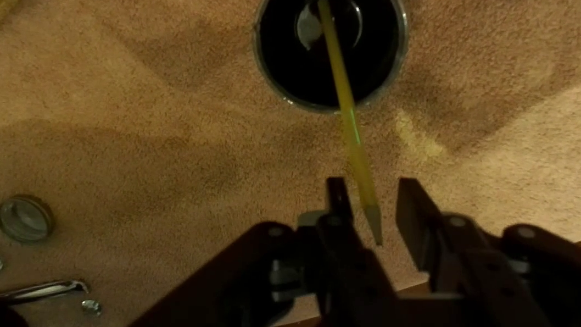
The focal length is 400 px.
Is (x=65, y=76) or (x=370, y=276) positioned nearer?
(x=370, y=276)

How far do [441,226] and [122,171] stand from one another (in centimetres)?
27.1

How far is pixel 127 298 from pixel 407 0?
1.131ft

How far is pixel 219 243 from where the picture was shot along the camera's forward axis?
346 mm

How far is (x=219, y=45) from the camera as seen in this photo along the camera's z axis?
282mm

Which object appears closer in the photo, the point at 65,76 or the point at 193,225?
the point at 65,76

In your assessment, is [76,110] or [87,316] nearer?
[76,110]

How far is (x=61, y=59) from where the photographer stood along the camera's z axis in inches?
11.60

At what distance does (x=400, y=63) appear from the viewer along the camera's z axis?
7.84 inches

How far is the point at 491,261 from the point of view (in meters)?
0.10

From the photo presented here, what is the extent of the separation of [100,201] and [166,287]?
0.10 meters

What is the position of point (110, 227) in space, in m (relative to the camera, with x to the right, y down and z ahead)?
(-0.154, 0.055, 0.348)

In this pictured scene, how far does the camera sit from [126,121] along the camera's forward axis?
1.015 ft

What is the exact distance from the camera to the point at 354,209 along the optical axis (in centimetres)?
32.5

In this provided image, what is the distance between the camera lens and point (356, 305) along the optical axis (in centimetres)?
8.3

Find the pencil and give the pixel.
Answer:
[352, 127]

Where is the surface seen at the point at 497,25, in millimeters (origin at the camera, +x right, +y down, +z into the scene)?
(136, -91, 263)

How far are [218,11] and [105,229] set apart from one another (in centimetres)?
20.9
